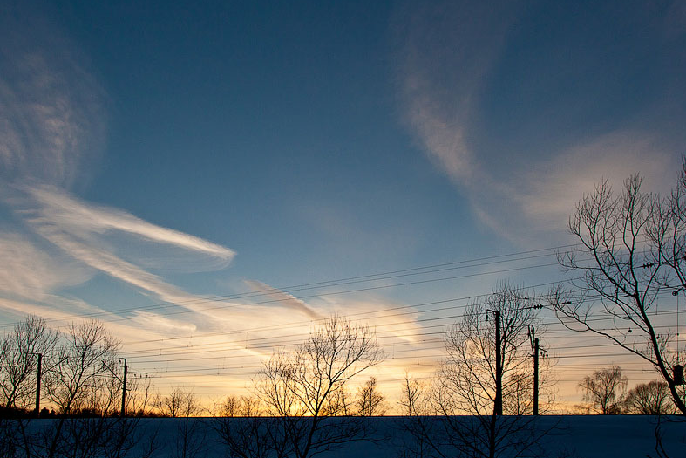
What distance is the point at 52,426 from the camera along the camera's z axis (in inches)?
1243

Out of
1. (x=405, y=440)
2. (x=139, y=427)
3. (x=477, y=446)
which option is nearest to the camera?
(x=477, y=446)

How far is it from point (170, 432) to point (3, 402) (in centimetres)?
1787

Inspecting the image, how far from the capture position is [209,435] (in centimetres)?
4171

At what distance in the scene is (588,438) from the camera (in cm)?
3053

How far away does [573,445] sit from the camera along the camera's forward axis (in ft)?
100.0

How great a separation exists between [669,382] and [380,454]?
26612 millimetres

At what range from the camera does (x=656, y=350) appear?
37.0ft

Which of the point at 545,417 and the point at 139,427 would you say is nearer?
the point at 545,417

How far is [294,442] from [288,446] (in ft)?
44.4

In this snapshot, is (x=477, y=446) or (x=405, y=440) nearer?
(x=477, y=446)

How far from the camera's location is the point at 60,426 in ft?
72.4

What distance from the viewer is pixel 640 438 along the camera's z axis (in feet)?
96.5

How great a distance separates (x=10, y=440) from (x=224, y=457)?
18.6m

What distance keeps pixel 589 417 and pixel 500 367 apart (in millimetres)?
13210

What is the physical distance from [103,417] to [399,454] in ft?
55.3

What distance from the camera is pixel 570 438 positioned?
30989mm

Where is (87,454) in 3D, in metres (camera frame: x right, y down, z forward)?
(-10.76, 9.49, 24.30)

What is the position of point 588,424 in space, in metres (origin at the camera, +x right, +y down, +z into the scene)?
(13.10, 10.41, 31.25)

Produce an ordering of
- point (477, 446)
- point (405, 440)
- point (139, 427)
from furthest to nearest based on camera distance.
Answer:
point (139, 427) → point (405, 440) → point (477, 446)

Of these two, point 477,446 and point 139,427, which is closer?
point 477,446

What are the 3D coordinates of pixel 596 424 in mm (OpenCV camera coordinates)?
(13450, 10354, 31103)

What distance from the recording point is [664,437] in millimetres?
28276
